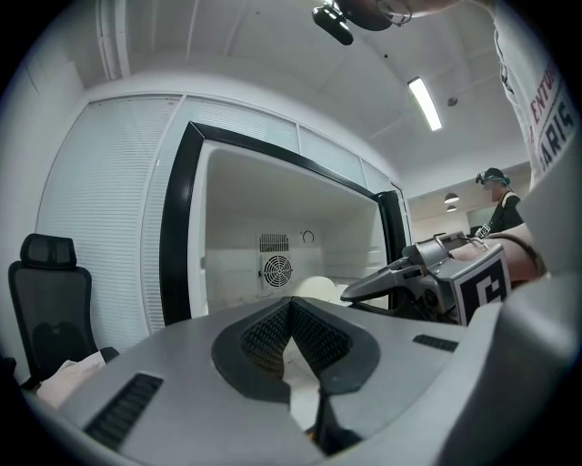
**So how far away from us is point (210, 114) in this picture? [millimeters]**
That's 783 millimeters.

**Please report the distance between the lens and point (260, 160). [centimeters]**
That's 13.3 centimeters.

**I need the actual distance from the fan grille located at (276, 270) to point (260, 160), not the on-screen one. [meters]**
That's roughly 0.261 meters.

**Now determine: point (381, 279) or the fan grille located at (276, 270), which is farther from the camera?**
The fan grille located at (276, 270) sits farther back.

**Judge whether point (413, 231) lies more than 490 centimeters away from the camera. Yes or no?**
No.

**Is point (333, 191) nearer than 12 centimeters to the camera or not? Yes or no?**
No.

